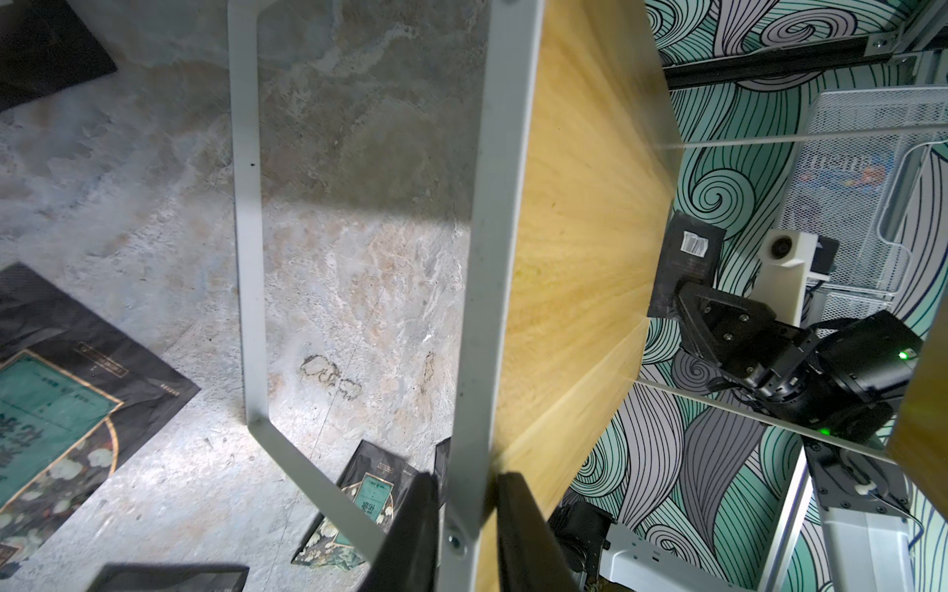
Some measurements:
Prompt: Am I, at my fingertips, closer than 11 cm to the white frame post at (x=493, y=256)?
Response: Yes.

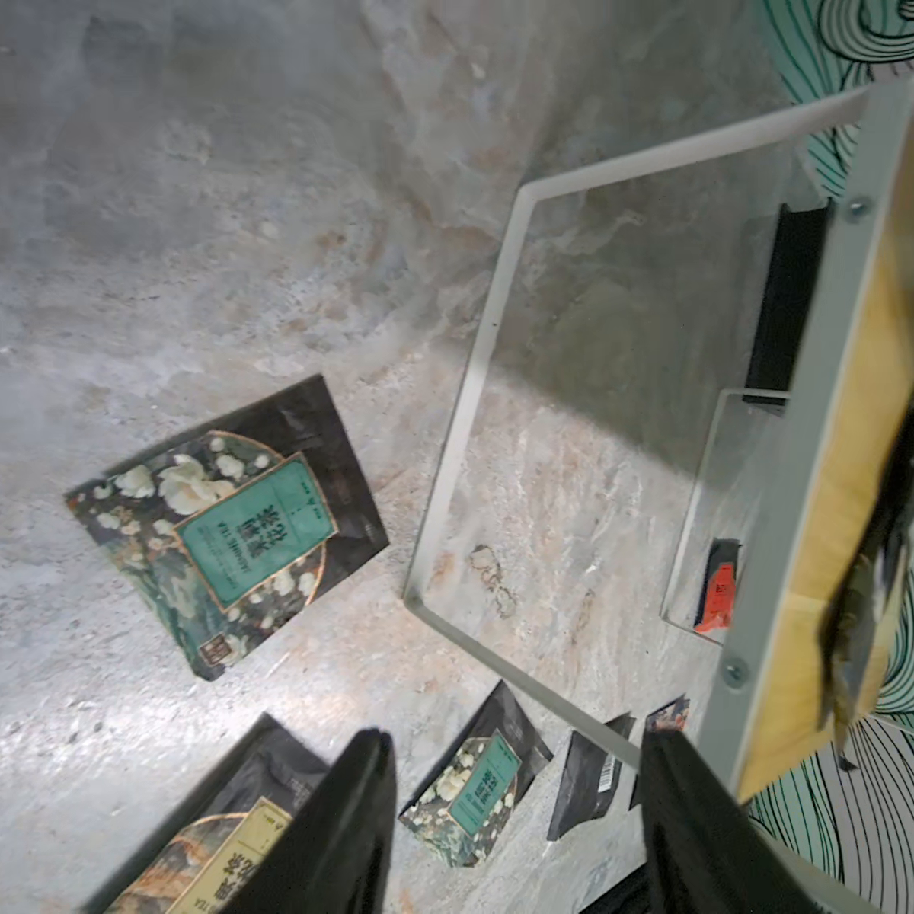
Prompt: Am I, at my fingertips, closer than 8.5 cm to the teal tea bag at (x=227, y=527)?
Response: No.

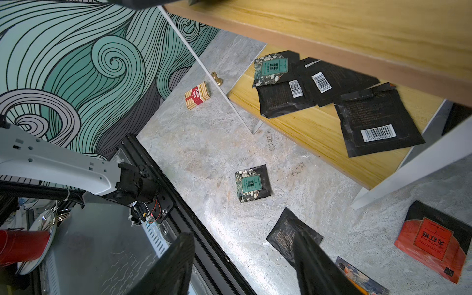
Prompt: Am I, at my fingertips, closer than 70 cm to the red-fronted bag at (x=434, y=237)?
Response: Yes.

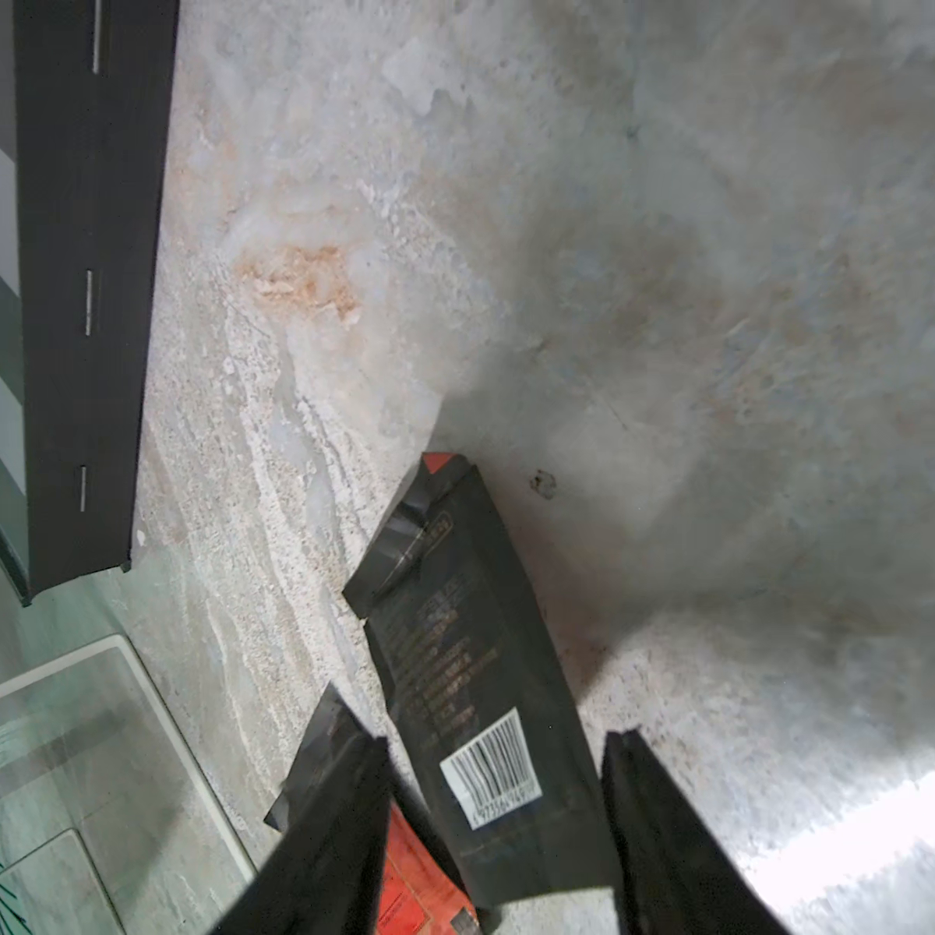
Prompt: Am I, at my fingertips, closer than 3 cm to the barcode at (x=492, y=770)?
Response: Yes.

